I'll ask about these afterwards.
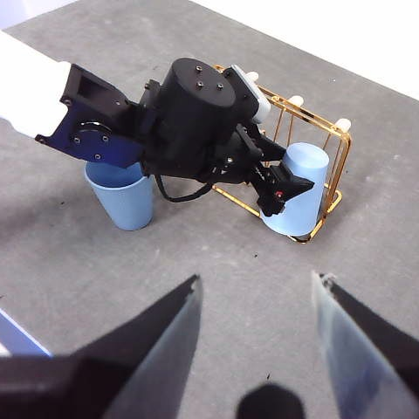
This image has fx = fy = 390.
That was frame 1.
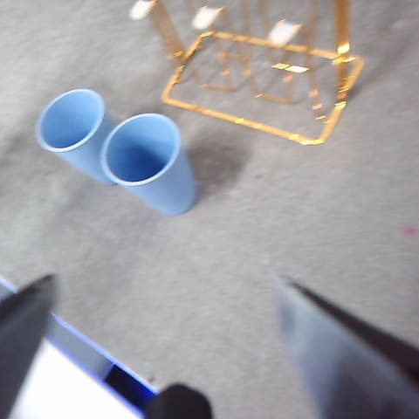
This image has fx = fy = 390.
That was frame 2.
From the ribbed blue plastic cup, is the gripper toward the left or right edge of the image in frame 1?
right
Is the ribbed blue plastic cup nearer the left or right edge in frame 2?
left
